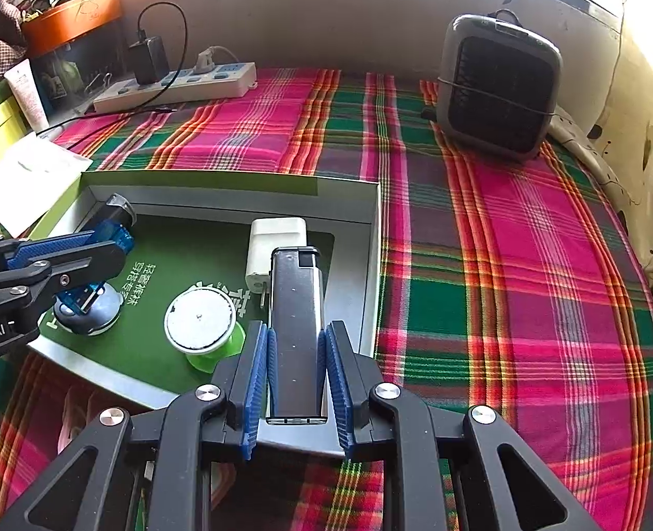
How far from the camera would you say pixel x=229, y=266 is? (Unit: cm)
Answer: 19.0 cm
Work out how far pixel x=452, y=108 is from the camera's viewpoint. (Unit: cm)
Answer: 26.2 cm
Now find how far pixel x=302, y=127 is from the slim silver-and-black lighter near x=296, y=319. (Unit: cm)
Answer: 23.4 cm
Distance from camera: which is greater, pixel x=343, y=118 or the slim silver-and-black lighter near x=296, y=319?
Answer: Pixel x=343, y=118
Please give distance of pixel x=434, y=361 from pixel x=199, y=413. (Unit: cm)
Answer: 12.8 cm
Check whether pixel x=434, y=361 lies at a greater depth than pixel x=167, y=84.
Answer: Nope
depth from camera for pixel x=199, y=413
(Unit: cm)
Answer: 6.6 cm
